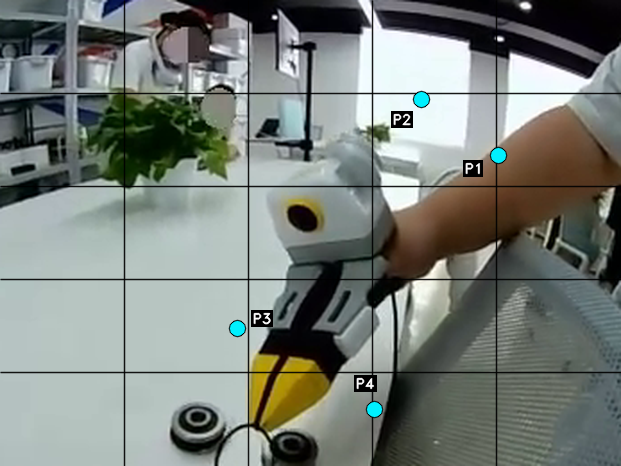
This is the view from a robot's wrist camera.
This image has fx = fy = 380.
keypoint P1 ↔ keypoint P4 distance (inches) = 10.0
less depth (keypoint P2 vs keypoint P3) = keypoint P3
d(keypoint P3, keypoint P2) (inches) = 212.1
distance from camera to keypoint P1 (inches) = 12.0
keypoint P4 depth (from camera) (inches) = 12.5
